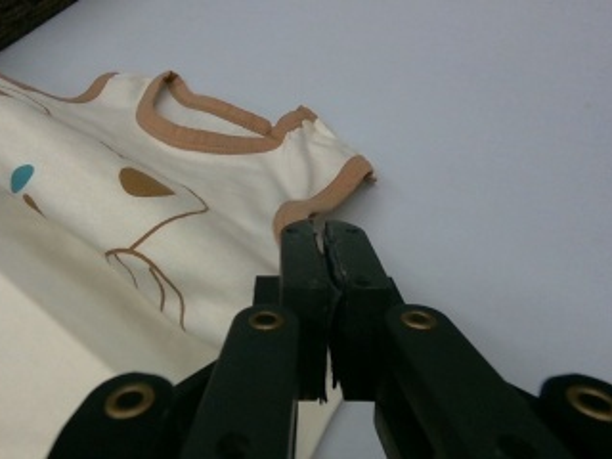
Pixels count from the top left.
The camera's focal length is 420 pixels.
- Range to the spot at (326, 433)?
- 0.162 m
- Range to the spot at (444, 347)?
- 0.067 m
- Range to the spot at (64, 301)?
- 0.202 m
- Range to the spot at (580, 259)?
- 0.190 m
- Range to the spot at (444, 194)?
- 0.215 m
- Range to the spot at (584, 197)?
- 0.206 m
